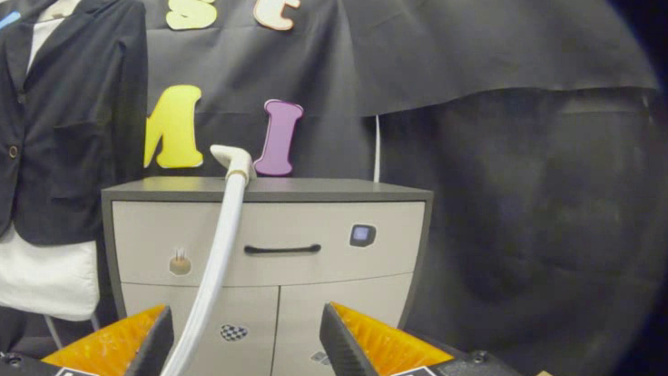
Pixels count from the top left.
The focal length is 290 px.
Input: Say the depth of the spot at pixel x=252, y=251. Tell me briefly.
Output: Depth: 0.411 m.
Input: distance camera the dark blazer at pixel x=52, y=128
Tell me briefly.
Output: Estimated at 0.327 m.
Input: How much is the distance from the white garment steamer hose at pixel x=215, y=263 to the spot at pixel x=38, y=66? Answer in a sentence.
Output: I'd say 0.582 m.
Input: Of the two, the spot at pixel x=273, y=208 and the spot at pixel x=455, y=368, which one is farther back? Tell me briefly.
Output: The spot at pixel x=273, y=208, by depth.
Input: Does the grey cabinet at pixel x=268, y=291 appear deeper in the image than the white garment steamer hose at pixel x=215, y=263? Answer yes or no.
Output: Yes
